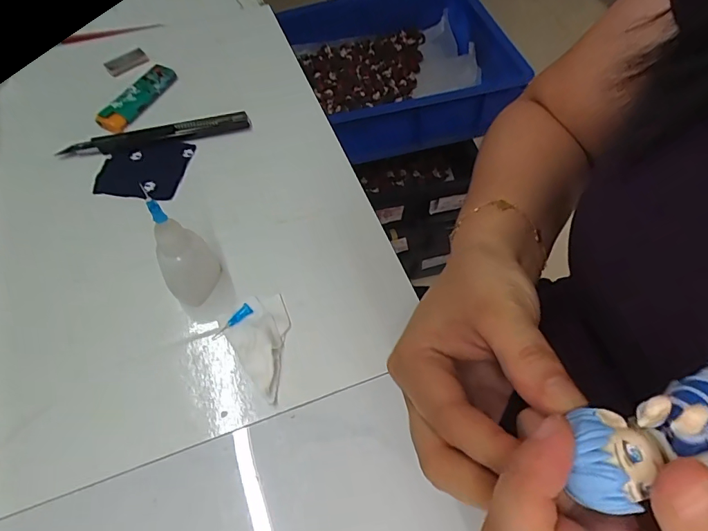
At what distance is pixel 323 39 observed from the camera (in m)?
1.03

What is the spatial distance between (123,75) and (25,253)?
17.4cm

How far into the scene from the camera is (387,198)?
102.3 centimetres

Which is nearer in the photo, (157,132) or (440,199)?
(157,132)

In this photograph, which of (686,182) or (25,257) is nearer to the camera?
(686,182)

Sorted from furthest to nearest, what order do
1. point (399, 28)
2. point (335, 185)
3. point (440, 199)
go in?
point (399, 28), point (440, 199), point (335, 185)

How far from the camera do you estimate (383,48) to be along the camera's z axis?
1.08m

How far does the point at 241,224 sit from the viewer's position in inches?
12.90

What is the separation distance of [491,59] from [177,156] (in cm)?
88.2

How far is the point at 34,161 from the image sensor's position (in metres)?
0.34

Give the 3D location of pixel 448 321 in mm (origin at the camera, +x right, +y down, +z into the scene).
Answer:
(39, 23, 186)

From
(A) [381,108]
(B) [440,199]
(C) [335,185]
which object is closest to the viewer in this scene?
(C) [335,185]

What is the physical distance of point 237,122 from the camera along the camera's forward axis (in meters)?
0.37

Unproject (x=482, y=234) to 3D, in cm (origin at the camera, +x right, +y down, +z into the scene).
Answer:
(6.5, -1.6, 22.9)

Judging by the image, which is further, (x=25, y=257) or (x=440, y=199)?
(x=440, y=199)

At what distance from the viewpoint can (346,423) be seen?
0.858 feet

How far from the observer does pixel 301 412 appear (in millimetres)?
264

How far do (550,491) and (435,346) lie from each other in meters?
0.07

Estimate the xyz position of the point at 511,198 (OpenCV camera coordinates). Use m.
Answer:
(0.106, -0.045, 0.305)

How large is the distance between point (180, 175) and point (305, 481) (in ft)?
0.79

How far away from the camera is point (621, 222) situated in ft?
0.91

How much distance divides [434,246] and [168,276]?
0.84 metres

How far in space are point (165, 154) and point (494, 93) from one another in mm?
668
